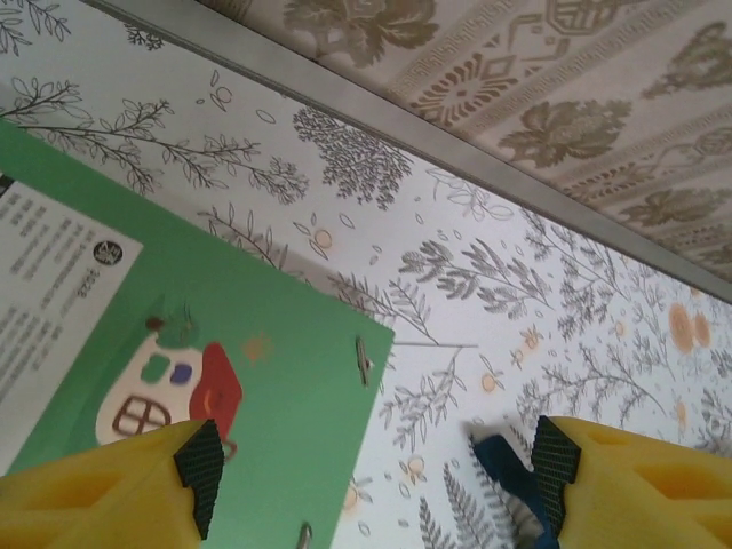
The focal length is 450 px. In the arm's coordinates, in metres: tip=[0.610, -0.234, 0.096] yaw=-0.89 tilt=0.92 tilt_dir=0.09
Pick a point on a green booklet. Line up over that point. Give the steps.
Green booklet: at (275, 355)
Where the gripper would land: (271, 427)
Gap right in the picture ≈ 0.000 m
Gap up in the picture ≈ 0.022 m
Picture right, in the arm's axes = (cos(yaw), sin(yaw)) = (cos(-0.89), sin(-0.89)) = (0.629, -0.777)
Picture up, in the arm's axes = (-sin(yaw), cos(yaw)) = (0.777, 0.629)
Move = gap right * picture right + gap up * picture up = 0.000 * (0.629, -0.777) + 0.022 * (0.777, 0.629) = (0.017, 0.014) m
Target = tip + move = (0.610, -0.234) + (0.017, 0.014) = (0.627, -0.220) m
Distance to move = sqrt(0.017^2 + 0.014^2) = 0.022 m
Lined up to begin with (within 0.02 m)? 0.022 >= 0.02, so no
